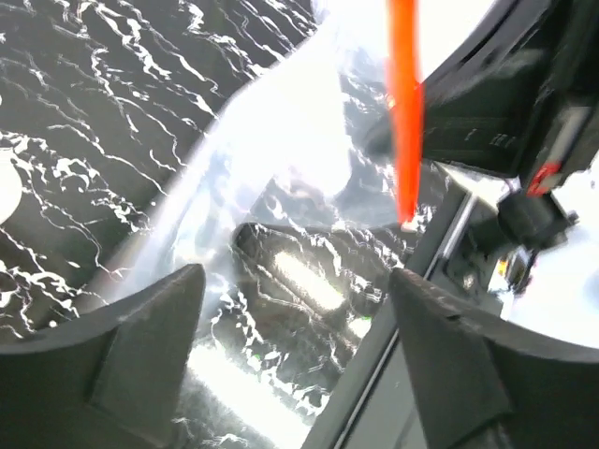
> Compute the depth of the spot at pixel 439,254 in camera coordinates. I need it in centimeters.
Approximately 54.0 cm.
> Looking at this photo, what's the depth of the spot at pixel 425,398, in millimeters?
Approximately 110 mm.
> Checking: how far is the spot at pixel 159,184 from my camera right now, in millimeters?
Approximately 428 mm.
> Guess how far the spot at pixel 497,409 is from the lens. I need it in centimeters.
Approximately 7.0 cm.
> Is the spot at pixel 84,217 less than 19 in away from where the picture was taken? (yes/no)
Yes.
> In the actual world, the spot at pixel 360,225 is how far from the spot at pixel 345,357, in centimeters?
Approximately 18.0 cm.
